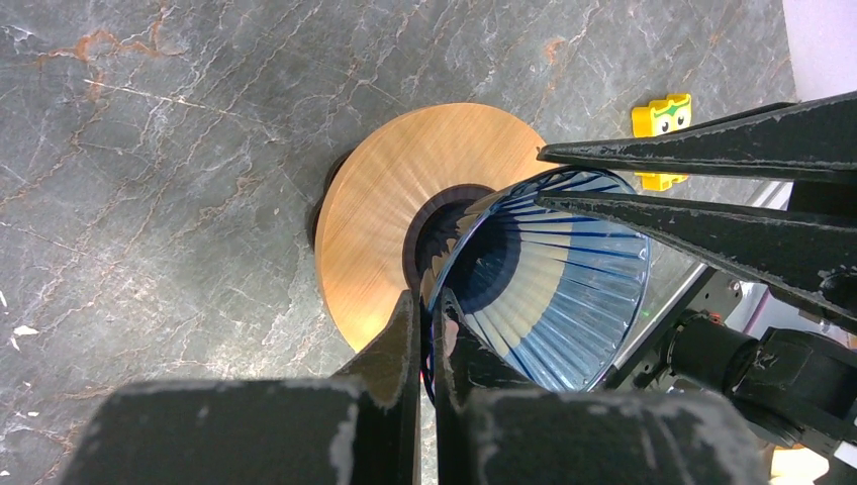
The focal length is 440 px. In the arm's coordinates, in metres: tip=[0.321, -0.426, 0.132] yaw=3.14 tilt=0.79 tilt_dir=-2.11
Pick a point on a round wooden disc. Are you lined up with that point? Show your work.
Round wooden disc: at (451, 146)
Going straight down, the gripper lands at: (399, 277)
Error right in the image ≈ 0.023 m
Error up in the image ≈ 0.051 m
Image right, in the arm's axes = (cos(yaw), sin(yaw)) = (cos(3.14), sin(3.14)) = (-1.000, 0.002)
Image up, in the arm's axes = (-sin(yaw), cos(yaw)) = (-0.002, -1.000)
Move = error right * image right + error up * image up = 0.023 * (-1.000, 0.002) + 0.051 * (-0.002, -1.000) = (-0.023, -0.051) m
New position = tip + move = (0.321, -0.426) + (-0.023, -0.051) = (0.298, -0.477) m
Length of the move = sqrt((-0.023)^2 + (-0.051)^2) = 0.056 m
Lined up (within 0.02 m)? 0.056 >= 0.02, so no
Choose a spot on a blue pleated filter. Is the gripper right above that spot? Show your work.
Blue pleated filter: at (543, 270)
Going straight down, the gripper lands at: (399, 277)
Error right in the image ≈ 0.063 m
Error up in the image ≈ -0.003 m
Image right, in the arm's axes = (cos(yaw), sin(yaw)) = (cos(3.14), sin(3.14)) = (-1.000, 0.002)
Image up, in the arm's axes = (-sin(yaw), cos(yaw)) = (-0.002, -1.000)
Move = error right * image right + error up * image up = 0.063 * (-1.000, 0.002) + (-0.003) * (-0.002, -1.000) = (-0.063, 0.003) m
New position = tip + move = (0.321, -0.426) + (-0.063, 0.003) = (0.258, -0.423) m
Length of the move = sqrt((-0.063)^2 + 0.003^2) = 0.063 m
Lined up (within 0.02 m)? 0.063 >= 0.02, so no
